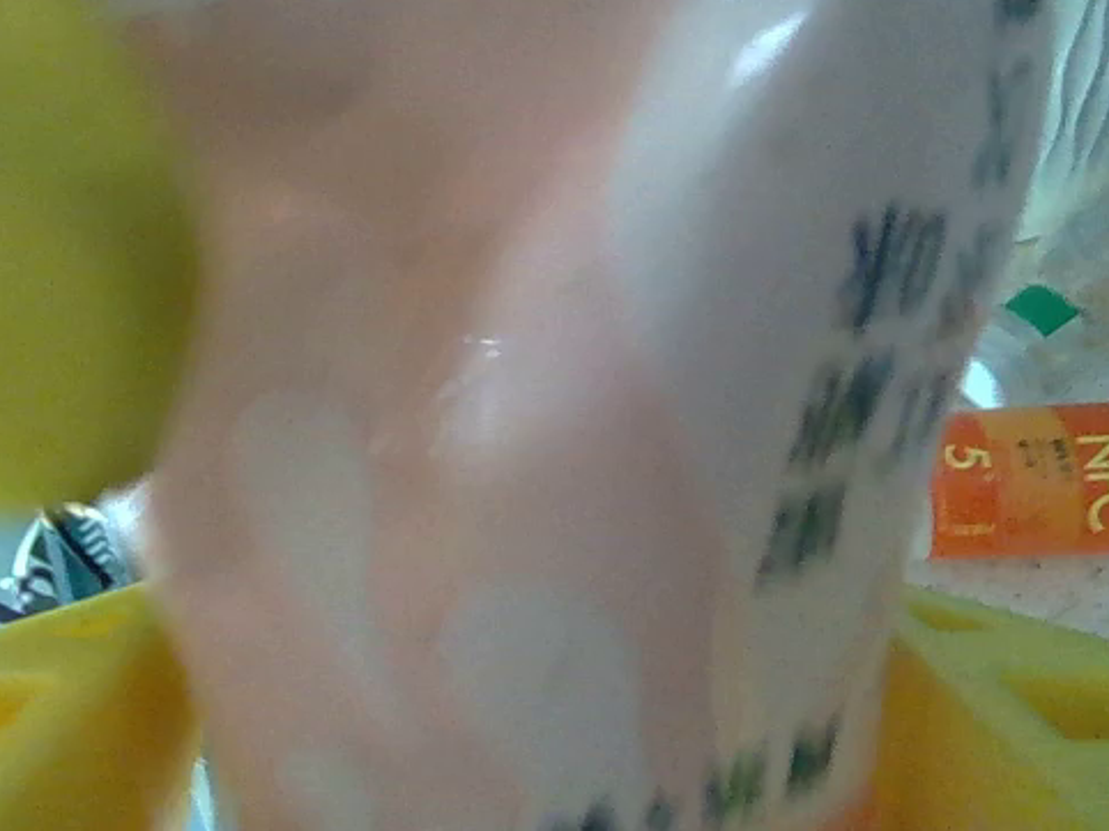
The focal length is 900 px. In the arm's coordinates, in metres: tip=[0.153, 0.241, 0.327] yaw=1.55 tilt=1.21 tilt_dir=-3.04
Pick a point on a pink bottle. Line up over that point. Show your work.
Pink bottle: pixel (578, 245)
Where the gripper would land: (511, 622)
Offset right in the picture ≈ 0.020 m
Offset up in the picture ≈ 0.003 m
Picture right, in the arm's axes = (cos(yaw), sin(yaw)) = (cos(1.55), sin(1.55)) = (0.021, 1.000)
Picture up, in the arm's axes = (-sin(yaw), cos(yaw)) = (-1.000, 0.021)
Move = offset right × picture right + offset up × picture up = 0.020 × (0.021, 1.000) + 0.003 × (-1.000, 0.021) = (-0.003, 0.020) m
Goal = tip + move = (0.153, 0.241) + (-0.003, 0.020) = (0.150, 0.261) m
Distance to move = √((-0.003)² + 0.020²) = 0.02022 m
Lined up before moving (within 0.02 m)? 0.02022 ≥ 0.02, so no
